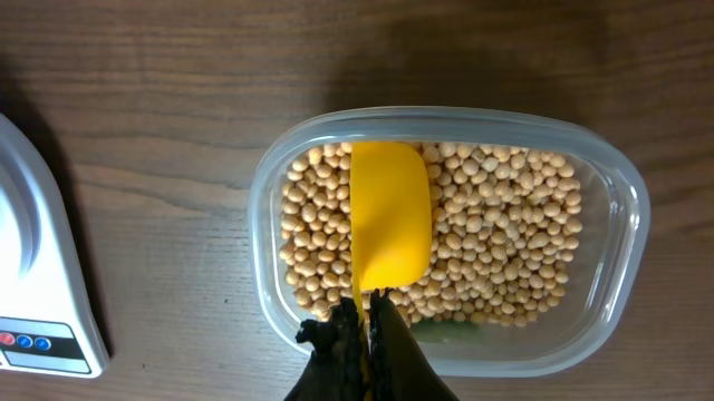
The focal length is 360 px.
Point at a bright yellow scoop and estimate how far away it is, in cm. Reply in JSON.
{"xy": [391, 202], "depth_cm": 14.1}
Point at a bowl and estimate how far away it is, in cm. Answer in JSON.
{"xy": [486, 350], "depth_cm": 17.4}
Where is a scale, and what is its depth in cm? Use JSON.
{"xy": [50, 340], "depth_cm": 26.2}
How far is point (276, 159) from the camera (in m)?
0.142
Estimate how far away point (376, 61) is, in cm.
19.5
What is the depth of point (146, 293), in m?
0.264
